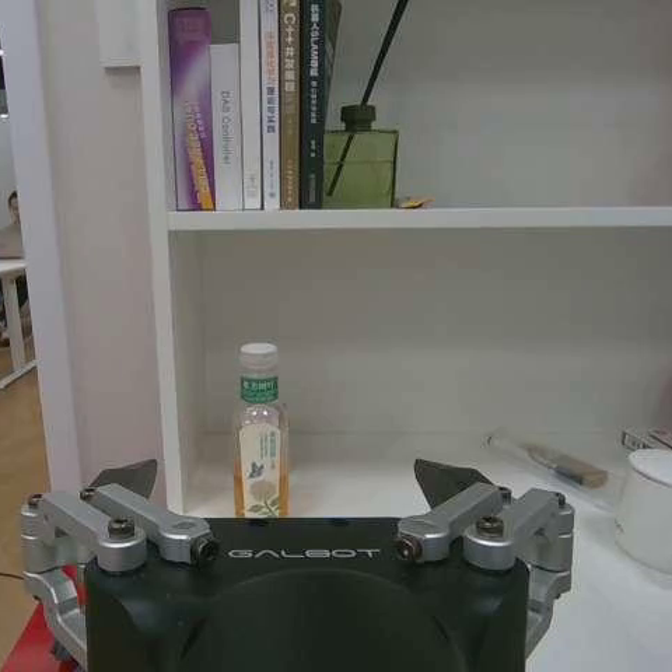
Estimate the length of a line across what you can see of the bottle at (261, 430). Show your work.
Physical size ≈ 5.7 cm
Edges: (234, 430), (287, 430)
Size in pixels = 287 - 234 = 53 px
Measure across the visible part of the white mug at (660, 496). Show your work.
Physical size ≈ 11.6 cm
Edges: (660, 450), (660, 569)
Size in pixels = 569 - 450 = 119 px
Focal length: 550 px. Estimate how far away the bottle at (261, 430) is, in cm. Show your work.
Distance from the camera = focal length · physical size / size in pixels = 550 · 5.7 / 53 = 59.2 cm
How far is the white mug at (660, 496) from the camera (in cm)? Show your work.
Distance from the camera = focal length · physical size / size in pixels = 550 · 11.6 / 119 = 53.6 cm
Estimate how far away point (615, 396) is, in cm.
83.9
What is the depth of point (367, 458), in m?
0.780
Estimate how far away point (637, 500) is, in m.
0.544
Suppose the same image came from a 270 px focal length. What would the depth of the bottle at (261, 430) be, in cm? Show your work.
Distance from the camera = focal length · physical size / size in pixels = 270 · 5.7 / 53 = 29.0 cm
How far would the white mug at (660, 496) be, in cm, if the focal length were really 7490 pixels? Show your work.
Distance from the camera = focal length · physical size / size in pixels = 7490 · 11.6 / 119 = 730.1 cm
